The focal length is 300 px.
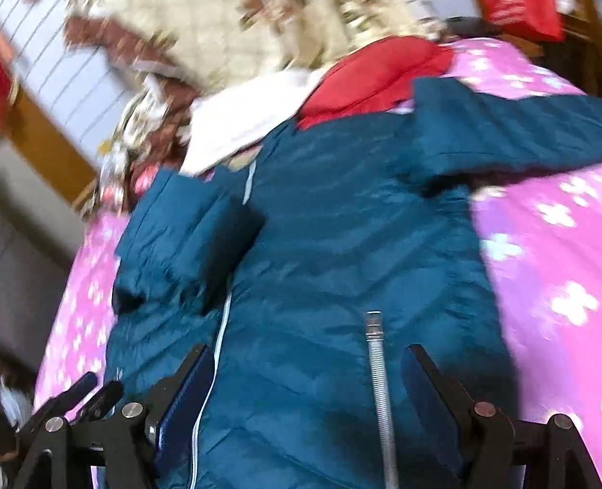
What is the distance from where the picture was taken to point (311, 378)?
0.237m

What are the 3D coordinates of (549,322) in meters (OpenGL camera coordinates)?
(0.215, -0.062, -0.184)

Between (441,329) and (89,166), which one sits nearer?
(441,329)

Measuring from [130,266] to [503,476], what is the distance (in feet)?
1.565

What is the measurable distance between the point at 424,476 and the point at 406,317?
0.131m

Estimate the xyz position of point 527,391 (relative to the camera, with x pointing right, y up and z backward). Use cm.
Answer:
(18.0, -11.1, -16.2)

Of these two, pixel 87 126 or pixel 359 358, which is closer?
pixel 359 358

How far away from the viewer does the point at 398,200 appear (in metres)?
0.321

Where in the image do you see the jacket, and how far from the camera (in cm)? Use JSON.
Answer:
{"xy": [325, 266], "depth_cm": 31.2}

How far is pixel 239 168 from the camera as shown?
0.586 metres

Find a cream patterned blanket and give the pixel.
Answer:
[214, 1]

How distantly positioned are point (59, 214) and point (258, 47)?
56.10 inches

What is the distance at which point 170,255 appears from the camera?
34.9 centimetres

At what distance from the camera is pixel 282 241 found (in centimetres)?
37.2

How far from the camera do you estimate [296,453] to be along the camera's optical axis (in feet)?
0.642

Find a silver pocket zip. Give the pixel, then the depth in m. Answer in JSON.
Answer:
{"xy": [380, 406], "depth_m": 0.198}

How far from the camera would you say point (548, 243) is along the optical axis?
8.88 inches

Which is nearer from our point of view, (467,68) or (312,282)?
(312,282)

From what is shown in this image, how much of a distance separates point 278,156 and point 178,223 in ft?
0.757

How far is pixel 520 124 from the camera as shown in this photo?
0.931ft
